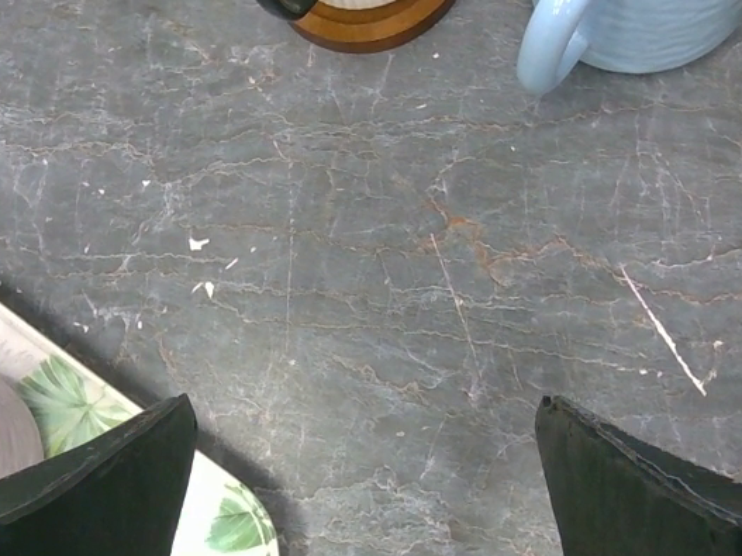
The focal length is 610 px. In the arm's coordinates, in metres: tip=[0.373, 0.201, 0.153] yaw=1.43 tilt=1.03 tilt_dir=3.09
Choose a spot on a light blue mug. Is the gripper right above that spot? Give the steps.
Light blue mug: pixel (632, 35)
Where the gripper would land: (412, 413)
Error right in the image ≈ 0.098 m
Error up in the image ≈ 0.158 m
Image right, in the arm's axes = (cos(yaw), sin(yaw)) = (cos(1.43), sin(1.43)) = (0.140, 0.990)
Image up, in the arm's axes = (-sin(yaw), cos(yaw)) = (-0.990, 0.140)
Move = error right * image right + error up * image up = 0.098 * (0.140, 0.990) + 0.158 * (-0.990, 0.140) = (-0.143, 0.119) m
Goal = tip + move = (0.373, 0.201) + (-0.143, 0.119) = (0.230, 0.320) m
Distance to move = sqrt((-0.143)^2 + 0.119^2) = 0.186 m
Lined up (within 0.02 m)? 0.186 >= 0.02, so no
